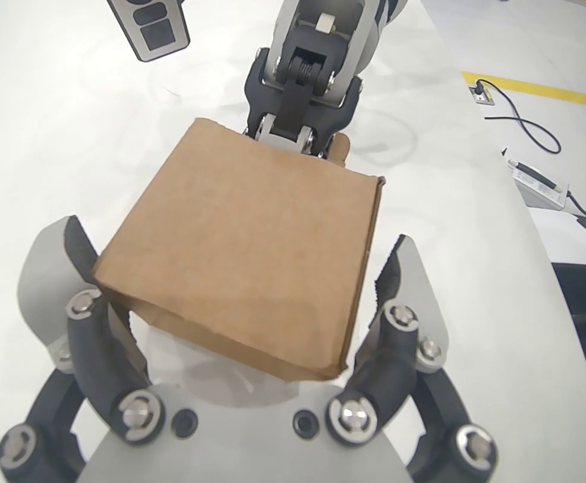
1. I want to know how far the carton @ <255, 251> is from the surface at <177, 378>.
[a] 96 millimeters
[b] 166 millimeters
[a] 96 millimeters
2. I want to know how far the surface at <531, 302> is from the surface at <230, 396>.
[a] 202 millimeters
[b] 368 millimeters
[a] 202 millimeters
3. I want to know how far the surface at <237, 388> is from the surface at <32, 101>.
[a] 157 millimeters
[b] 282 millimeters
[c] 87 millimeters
[b] 282 millimeters
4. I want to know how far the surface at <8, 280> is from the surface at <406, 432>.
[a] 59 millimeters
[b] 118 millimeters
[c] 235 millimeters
[c] 235 millimeters
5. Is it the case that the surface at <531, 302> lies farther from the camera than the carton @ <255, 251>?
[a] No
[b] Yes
[b] Yes
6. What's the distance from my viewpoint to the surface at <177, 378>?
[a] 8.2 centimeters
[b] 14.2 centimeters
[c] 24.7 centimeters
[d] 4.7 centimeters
[b] 14.2 centimeters
